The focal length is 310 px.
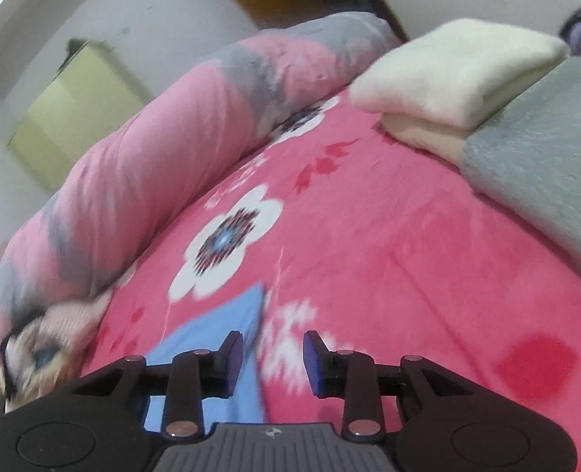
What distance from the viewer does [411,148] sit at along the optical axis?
1.287 ft

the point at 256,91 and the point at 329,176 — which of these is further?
the point at 256,91

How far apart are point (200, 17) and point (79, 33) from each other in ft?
3.539

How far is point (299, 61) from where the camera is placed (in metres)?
0.760

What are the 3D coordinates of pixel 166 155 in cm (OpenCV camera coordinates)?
(-28.7, -19.4, 67.6)

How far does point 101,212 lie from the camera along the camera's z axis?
0.664 m

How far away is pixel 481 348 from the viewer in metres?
0.157

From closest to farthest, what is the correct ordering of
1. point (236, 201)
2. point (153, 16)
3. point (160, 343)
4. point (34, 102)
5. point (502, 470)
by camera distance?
point (502, 470) < point (160, 343) < point (236, 201) < point (34, 102) < point (153, 16)

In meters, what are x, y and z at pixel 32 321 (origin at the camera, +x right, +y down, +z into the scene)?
(-0.587, 0.182, 0.512)

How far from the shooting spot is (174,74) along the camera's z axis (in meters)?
2.168

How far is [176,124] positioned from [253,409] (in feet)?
2.139

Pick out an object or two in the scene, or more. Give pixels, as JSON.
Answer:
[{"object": "grey folded cloth", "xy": [548, 178]}]

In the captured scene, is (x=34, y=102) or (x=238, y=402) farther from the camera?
(x=34, y=102)

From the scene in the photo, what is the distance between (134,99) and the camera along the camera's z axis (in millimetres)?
1867

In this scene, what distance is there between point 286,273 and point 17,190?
241.2cm

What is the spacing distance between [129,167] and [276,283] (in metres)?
0.521

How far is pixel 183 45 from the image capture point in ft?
6.797

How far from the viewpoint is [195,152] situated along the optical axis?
704 millimetres
